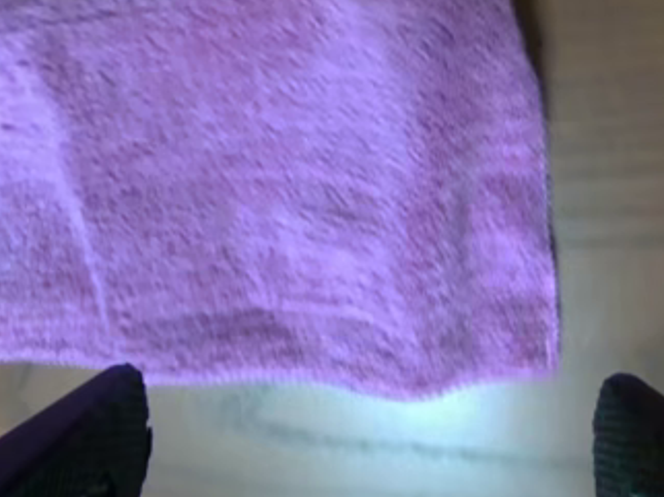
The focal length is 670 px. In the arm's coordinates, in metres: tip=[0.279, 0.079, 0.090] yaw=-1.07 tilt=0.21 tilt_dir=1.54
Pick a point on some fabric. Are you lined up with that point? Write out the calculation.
Fabric: pixel (128, 85)
Going straight down, the gripper lands at: (429, 200)
Gap right in the picture: about -0.091 m
Gap up in the picture: about 0.025 m
Picture right, in the arm's axes = (cos(yaw), sin(yaw)) = (cos(-1.07), sin(-1.07)) = (0.480, -0.877)
Picture up, in the arm's axes = (-sin(yaw), cos(yaw)) = (0.877, 0.480)
Move = gap right * picture right + gap up * picture up = -0.091 * (0.480, -0.877) + 0.025 * (0.877, 0.480) = (-0.022, 0.092) m
Target = tip + move = (0.279, 0.079) + (-0.022, 0.092) = (0.257, 0.171) m
Length of the move = sqrt((-0.022)^2 + 0.092^2) = 0.095 m
Lined up (within 0.02 m)? 0.095 >= 0.02, so no
